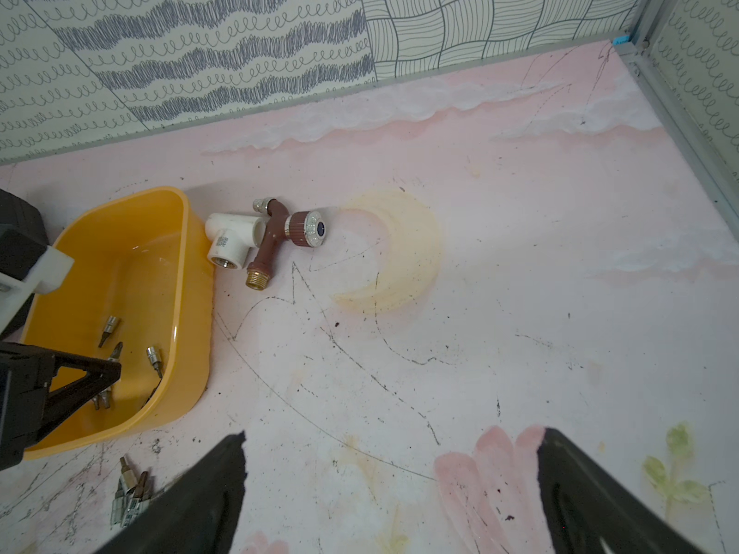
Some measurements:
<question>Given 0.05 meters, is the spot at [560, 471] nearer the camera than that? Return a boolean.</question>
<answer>False</answer>
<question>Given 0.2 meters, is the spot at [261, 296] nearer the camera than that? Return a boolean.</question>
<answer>False</answer>
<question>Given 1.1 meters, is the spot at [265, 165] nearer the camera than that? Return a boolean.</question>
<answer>True</answer>
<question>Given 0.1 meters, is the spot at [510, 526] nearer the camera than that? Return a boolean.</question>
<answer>False</answer>
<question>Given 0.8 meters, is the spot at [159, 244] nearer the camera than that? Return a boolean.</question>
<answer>True</answer>
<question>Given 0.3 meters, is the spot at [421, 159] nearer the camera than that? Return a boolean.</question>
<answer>False</answer>
